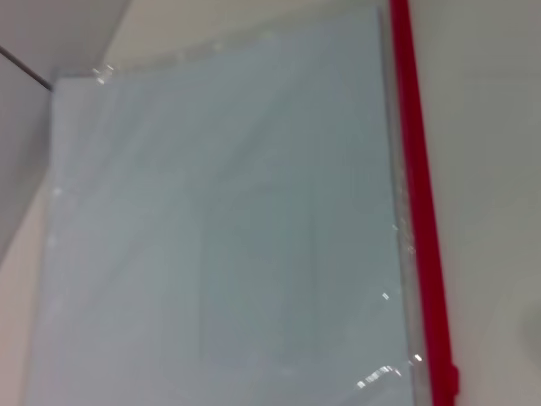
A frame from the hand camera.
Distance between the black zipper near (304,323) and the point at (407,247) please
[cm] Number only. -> No black zipper visible
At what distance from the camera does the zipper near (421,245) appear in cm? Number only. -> 27.2
